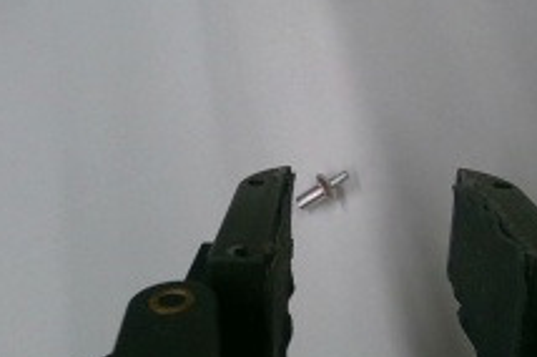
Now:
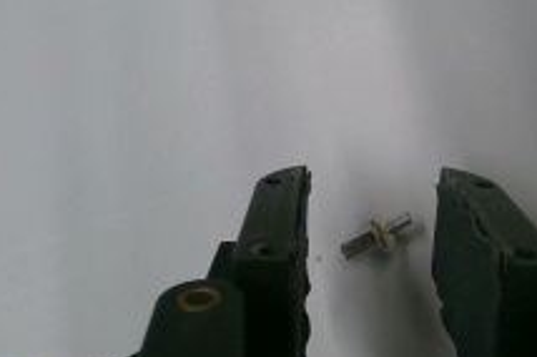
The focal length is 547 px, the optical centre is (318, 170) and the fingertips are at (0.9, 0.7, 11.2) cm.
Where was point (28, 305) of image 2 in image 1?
[51, 260]
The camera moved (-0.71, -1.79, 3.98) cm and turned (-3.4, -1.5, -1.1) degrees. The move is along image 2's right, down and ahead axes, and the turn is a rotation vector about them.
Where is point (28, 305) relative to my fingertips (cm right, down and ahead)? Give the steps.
Same point in image 1: (51, 260)
Lens distortion: small
Corrected for the turn = (51, 260) rotated by (3.4, 1.5, 1.1) degrees = (69, 221)
Disparity in y = 221 - 305 = -84 px
Pixels from centre = 221 - 170 = 51 px
Depth = (focal length * move down - pixels from centre * move ahead) / disparity = (547 * (-1.79) - 51 * 3.98) / (-84) = (-979.13 - 202.98) / (-84) = -1182.11 / (-84) = 14.1 cm
Right of the camera = (x - centre x) * depth / focal length = (28 - 318) * 14.1 / 547 = -7.5 cm
Down from the camera = (y - centre y) * depth / focal length = (305 - 170) * 14.1 / 547 = 3.5 cm
Offset = (right, down, depth) - fingertips = (-7.5, 3.5, 14.1) - (0.9, 0.7, 11.2) = (-8.4, 2.8, 2.9) cm
Would the fingertips close on that exact spot? no
